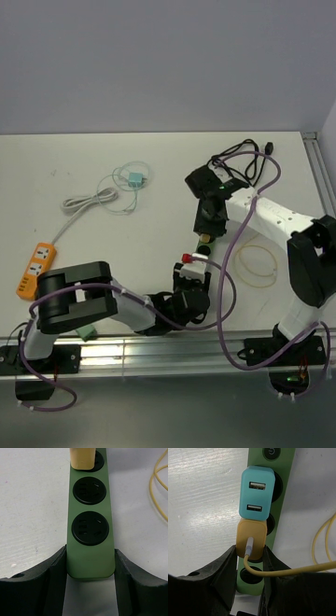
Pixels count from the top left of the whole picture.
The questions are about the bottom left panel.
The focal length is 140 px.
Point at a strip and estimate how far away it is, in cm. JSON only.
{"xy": [89, 562], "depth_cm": 12.5}
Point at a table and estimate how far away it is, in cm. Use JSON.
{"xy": [20, 512], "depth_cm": 16.8}
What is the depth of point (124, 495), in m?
0.192
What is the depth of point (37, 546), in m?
0.156
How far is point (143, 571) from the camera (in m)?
0.088
